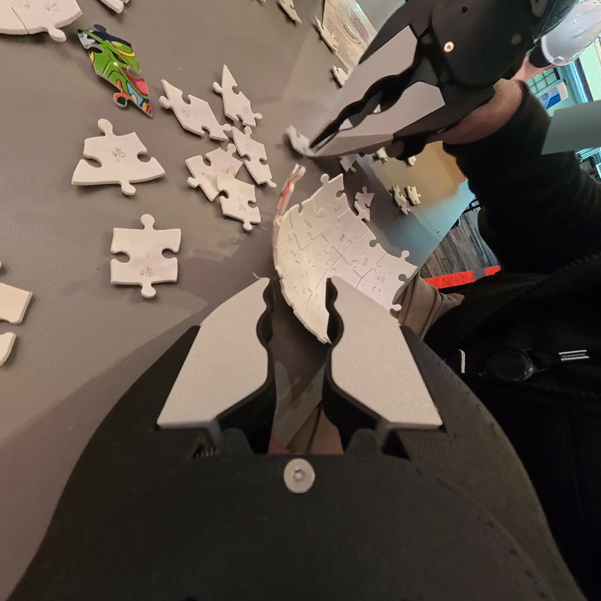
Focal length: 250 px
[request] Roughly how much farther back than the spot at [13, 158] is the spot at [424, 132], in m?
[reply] 0.097
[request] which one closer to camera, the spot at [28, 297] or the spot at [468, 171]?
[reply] spot at [28, 297]
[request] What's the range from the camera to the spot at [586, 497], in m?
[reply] 0.157
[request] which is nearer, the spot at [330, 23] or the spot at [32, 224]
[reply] spot at [32, 224]
